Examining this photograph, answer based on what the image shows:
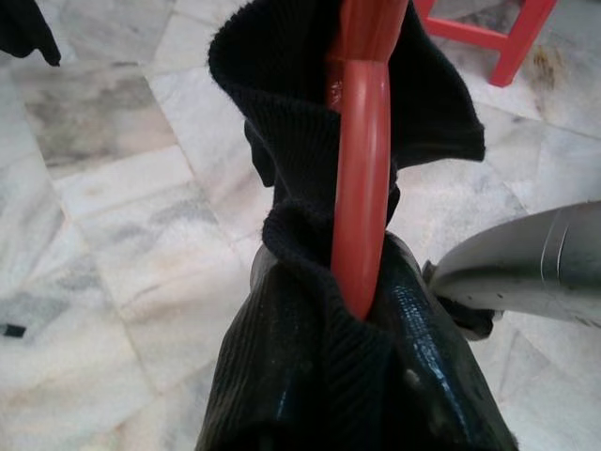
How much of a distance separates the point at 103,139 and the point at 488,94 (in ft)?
3.183

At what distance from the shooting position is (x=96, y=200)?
2.808ft

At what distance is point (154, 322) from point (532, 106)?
1035 millimetres

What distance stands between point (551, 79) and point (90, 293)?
1231 mm

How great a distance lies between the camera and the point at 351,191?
0.063m

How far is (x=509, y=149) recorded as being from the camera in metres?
0.909

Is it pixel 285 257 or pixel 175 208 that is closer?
pixel 285 257

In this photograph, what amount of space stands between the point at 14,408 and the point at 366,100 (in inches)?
36.37

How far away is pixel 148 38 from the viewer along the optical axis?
3.360 ft

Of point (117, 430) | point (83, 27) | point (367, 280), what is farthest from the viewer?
point (83, 27)

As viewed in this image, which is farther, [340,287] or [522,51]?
[522,51]

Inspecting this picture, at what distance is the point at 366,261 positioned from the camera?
0.062m

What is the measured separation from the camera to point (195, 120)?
94.1 cm

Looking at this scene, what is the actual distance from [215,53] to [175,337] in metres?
0.781

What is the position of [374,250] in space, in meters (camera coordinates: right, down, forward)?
(0.011, 0.004, 0.062)

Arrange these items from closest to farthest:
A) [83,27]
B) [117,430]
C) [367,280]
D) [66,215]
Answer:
[367,280], [117,430], [66,215], [83,27]

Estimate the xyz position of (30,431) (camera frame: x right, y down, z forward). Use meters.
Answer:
(-0.506, 0.382, 0.694)

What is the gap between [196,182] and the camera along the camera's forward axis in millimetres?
883

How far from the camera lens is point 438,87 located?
8.5 centimetres

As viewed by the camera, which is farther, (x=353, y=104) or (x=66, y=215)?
(x=66, y=215)

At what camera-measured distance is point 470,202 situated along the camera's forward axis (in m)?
0.858

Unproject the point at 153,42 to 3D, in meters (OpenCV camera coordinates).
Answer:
(-0.410, -0.495, 1.019)

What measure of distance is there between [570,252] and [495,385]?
587 mm
